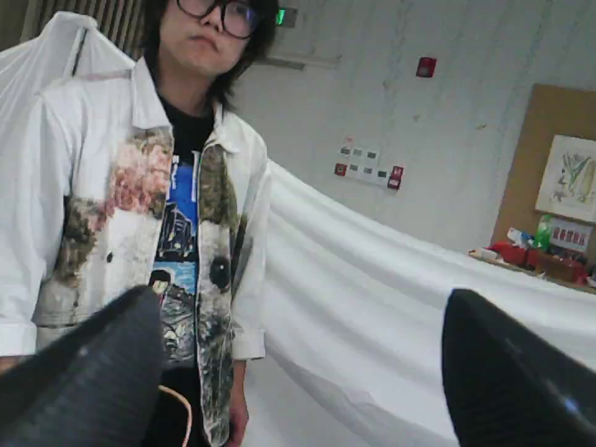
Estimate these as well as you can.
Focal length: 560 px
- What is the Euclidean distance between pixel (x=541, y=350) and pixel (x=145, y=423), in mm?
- 74 mm
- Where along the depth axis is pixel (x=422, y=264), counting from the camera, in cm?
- 131.9 cm
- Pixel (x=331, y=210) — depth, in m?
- 1.407 m
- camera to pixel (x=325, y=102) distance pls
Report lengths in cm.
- 470.7 cm
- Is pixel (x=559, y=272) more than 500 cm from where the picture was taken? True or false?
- False
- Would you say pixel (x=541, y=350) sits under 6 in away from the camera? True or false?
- True
